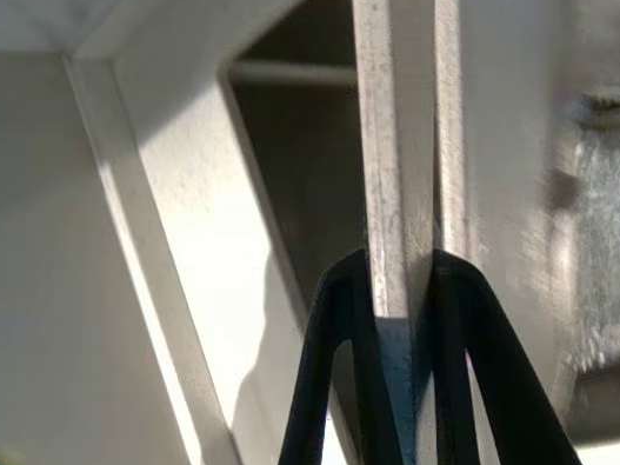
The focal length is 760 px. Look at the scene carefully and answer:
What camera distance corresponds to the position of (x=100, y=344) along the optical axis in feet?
2.649

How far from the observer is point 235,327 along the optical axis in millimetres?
805

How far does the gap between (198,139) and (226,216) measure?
86mm

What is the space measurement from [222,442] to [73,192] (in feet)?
1.054

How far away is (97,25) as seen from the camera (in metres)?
0.837

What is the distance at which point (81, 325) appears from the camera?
80.2 centimetres

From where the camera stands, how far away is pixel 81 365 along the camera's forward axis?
2.575ft

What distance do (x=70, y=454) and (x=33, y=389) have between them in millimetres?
74

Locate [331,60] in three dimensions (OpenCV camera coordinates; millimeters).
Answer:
(22, -175, 802)

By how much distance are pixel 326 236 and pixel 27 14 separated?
1.198 feet

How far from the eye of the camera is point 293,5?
2.219 ft

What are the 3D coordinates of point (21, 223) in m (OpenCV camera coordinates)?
(-0.296, -0.008, 0.793)

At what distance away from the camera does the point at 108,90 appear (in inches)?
35.74

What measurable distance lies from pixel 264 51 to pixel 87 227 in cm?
28.0

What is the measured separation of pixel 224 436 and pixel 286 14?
0.455 m

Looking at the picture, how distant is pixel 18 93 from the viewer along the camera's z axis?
2.757ft

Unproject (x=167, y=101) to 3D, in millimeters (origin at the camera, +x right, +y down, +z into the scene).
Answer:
(-152, -138, 838)

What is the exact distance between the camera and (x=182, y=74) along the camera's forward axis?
0.812 metres
